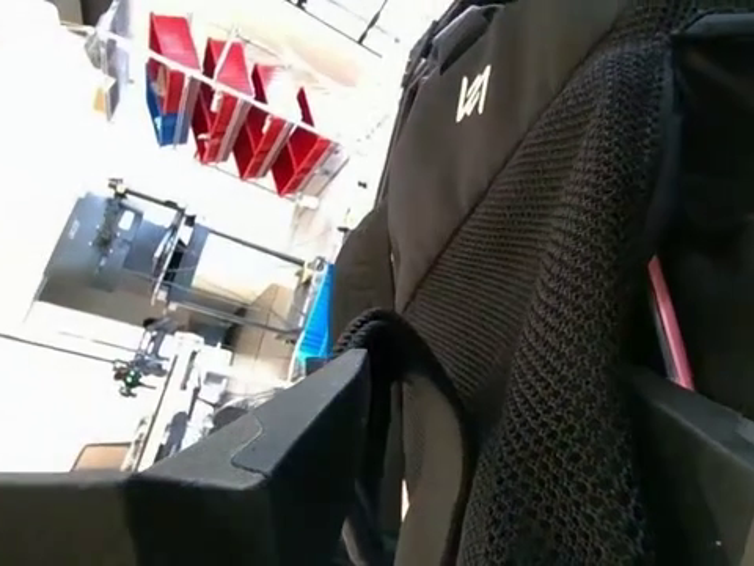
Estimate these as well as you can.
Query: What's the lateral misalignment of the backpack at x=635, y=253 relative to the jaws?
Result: right by 27 millimetres
